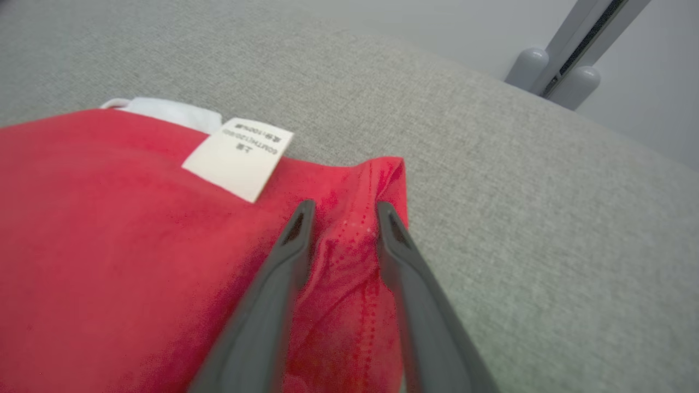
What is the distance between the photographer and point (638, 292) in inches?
3.84

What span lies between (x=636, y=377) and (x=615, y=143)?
0.390 ft

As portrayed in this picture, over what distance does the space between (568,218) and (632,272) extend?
31 millimetres

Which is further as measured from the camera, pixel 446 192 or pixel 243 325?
pixel 446 192

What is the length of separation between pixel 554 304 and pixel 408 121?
0.327 feet

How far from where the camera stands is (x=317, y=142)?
5.03 inches

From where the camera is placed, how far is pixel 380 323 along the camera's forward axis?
8.9cm

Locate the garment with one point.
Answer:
(136, 245)

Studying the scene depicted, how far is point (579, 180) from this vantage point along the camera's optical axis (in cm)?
12.4

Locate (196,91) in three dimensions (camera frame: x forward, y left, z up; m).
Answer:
(0.144, 0.082, 0.056)

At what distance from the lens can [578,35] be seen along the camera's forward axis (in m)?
0.31

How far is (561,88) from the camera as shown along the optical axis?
0.36 metres

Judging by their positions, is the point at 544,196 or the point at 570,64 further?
the point at 570,64

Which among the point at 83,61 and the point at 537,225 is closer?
the point at 537,225

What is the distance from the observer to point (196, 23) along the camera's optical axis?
0.594 ft

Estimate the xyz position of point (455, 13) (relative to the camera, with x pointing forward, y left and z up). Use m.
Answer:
(0.369, -0.152, 0.256)

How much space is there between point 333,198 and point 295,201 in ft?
0.05

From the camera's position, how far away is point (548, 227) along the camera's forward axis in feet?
0.36
